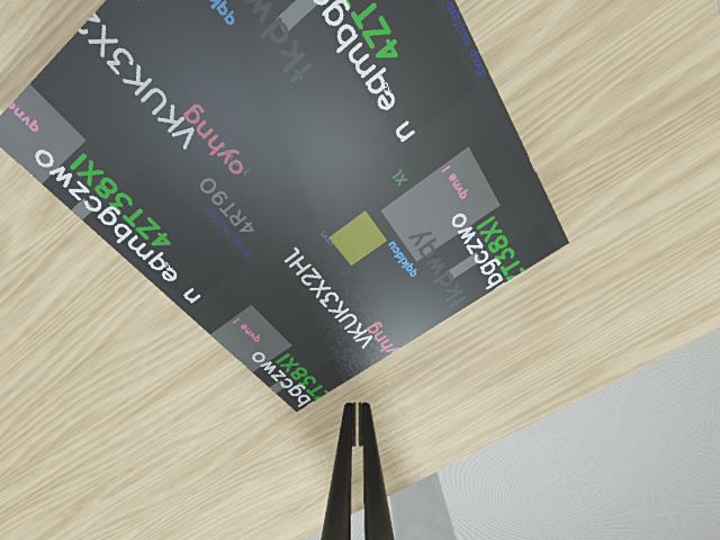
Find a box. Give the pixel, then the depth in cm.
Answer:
(290, 171), 17.5 cm

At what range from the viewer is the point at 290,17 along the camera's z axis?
149 millimetres

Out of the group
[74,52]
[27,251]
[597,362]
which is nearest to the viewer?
[74,52]

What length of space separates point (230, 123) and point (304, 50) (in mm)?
53

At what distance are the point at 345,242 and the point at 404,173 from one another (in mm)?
53

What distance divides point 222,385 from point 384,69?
253mm

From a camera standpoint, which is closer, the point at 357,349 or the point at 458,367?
the point at 357,349

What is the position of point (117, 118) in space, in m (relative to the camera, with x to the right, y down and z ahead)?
(-0.126, -0.079, 0.161)

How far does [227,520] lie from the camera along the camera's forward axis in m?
0.318

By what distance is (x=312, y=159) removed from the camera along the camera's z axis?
17.3cm

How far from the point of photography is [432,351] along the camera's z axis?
0.828 ft

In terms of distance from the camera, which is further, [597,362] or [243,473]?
[243,473]

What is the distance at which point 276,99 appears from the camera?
0.529 feet

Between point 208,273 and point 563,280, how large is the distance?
253 mm

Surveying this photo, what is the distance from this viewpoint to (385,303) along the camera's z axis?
0.210m

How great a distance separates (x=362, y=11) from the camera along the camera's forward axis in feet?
0.490

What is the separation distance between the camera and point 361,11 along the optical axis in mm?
149

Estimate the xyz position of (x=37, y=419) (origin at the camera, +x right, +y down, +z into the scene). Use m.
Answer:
(-0.268, 0.124, 0.257)
